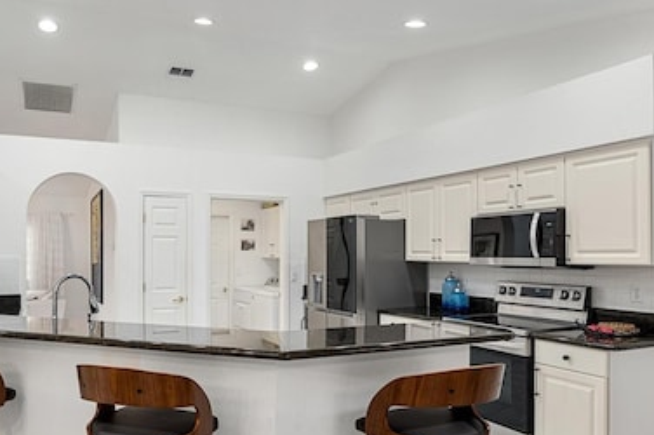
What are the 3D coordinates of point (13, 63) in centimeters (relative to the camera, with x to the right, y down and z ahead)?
(-305, -150, 536)

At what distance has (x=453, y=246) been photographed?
4915mm

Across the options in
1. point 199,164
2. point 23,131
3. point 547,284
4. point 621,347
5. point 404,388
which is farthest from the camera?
point 23,131

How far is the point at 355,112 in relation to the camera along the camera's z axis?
668cm

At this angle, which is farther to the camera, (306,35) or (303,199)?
(303,199)

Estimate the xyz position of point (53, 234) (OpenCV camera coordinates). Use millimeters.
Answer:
(-4661, 271, 9282)

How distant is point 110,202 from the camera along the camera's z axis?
5.65 m

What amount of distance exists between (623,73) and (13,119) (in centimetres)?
632

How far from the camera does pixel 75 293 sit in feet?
29.0

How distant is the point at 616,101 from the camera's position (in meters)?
3.76

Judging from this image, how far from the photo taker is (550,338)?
147 inches

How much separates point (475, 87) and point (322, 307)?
2.39m

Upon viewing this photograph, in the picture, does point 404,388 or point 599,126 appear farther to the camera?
point 599,126

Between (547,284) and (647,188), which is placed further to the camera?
(547,284)

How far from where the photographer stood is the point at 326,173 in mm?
6577

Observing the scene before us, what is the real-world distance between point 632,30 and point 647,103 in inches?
30.0

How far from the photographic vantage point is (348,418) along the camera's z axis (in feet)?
7.73

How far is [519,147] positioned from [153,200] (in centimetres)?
339

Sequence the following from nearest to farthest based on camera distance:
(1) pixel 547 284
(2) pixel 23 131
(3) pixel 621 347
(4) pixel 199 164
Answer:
(3) pixel 621 347, (1) pixel 547 284, (4) pixel 199 164, (2) pixel 23 131

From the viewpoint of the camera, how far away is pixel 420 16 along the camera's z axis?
448cm

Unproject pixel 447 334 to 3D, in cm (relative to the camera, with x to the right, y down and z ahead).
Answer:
(52, 52, 258)

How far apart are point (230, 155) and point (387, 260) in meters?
2.05

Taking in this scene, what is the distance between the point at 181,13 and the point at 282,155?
2650mm
